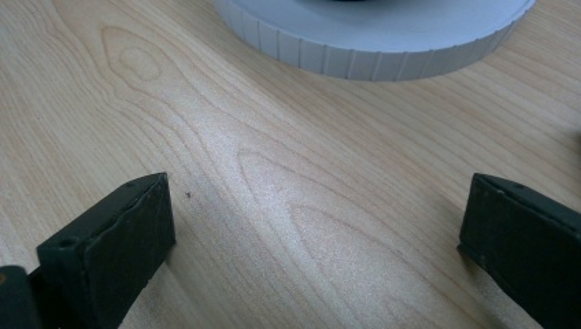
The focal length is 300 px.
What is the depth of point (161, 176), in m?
0.08
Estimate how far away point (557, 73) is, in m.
0.13
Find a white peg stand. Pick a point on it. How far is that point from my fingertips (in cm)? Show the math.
Where the fingertips would meet: at (313, 181), depth ≈ 11.2 cm
White peg stand: at (378, 40), depth ≈ 11.8 cm
Forward = object depth - fingertip depth = 11.8 - 11.2 = 0.6 cm
Right of the fingertips ≈ 2.6 cm
Down from the fingertips ≈ -5.6 cm
Straight-line distance = √(forward² + right² + down²) = √(0.6² + 2.6² + (-5.6)²) = 6.2 cm
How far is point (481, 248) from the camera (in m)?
0.08
